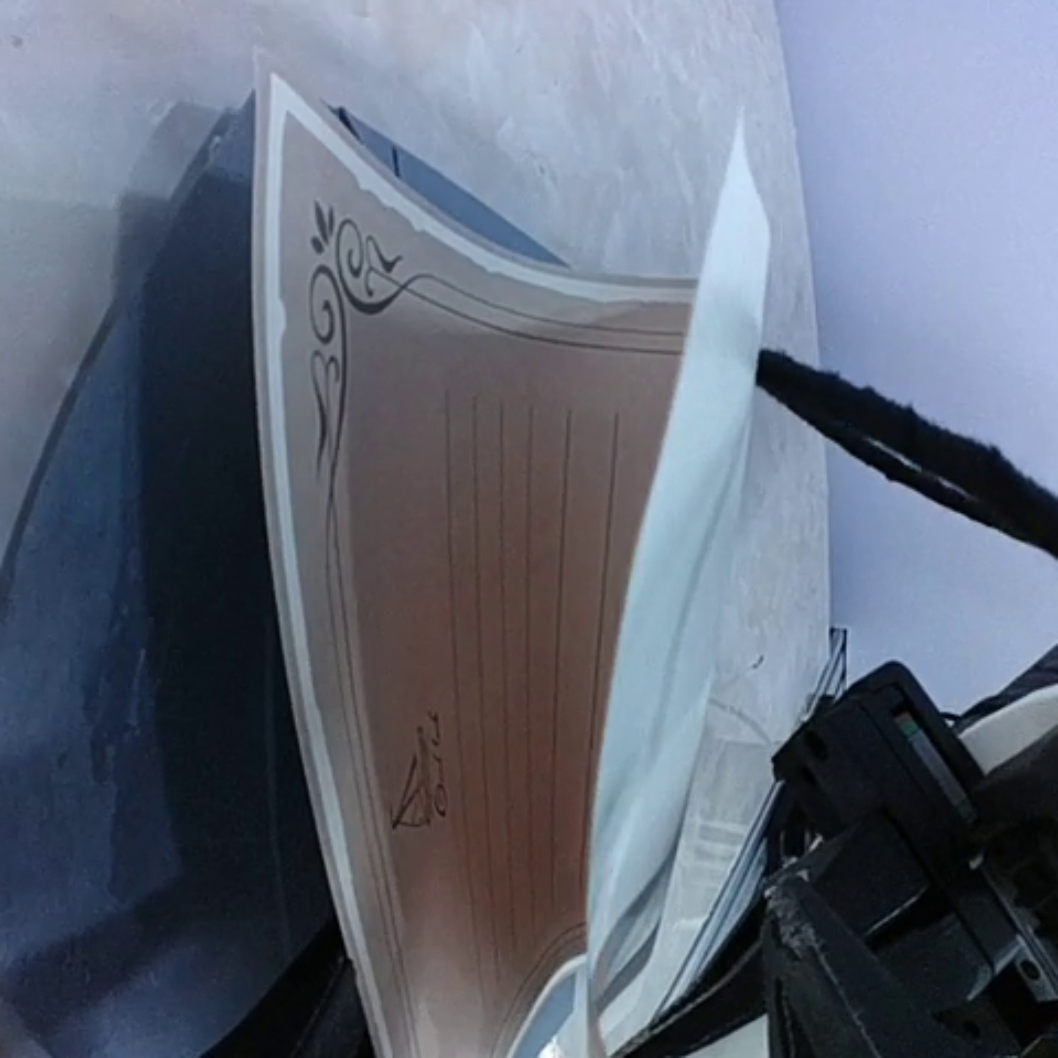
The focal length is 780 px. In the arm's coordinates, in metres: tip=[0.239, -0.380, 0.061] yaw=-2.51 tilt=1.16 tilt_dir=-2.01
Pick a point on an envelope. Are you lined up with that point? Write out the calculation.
Envelope: pixel (106, 662)
Going straight down, the gripper lands at: (580, 916)
Offset right in the image ≈ -0.031 m
Offset up in the image ≈ 0.035 m
Image right, in the arm's axes = (cos(yaw), sin(yaw)) = (cos(-2.51), sin(-2.51)) = (-0.807, -0.590)
Image up, in the arm's axes = (-sin(yaw), cos(yaw)) = (0.590, -0.807)
Move = offset right × image right + offset up × image up = -0.031 × (-0.807, -0.590) + 0.035 × (0.590, -0.807) = (0.046, -0.010) m
Goal = tip + move = (0.239, -0.380) + (0.046, -0.010) = (0.285, -0.390) m
Distance to move = √(0.046² + (-0.010)²) = 0.047 m
Lined up (within 0.02 m)? 0.047 ≥ 0.02, so no
